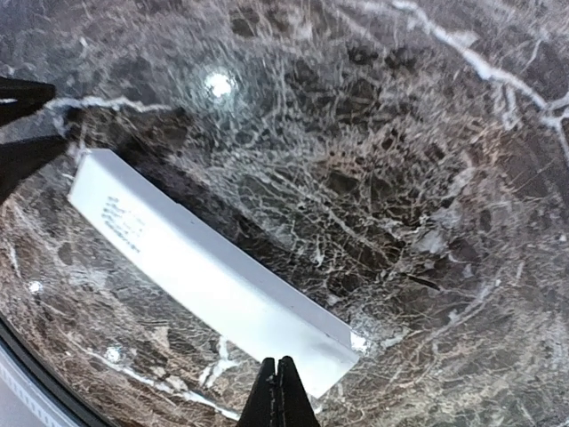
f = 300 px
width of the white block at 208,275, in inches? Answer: 1.4 in
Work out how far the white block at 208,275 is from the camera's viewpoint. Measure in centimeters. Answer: 11.6 cm
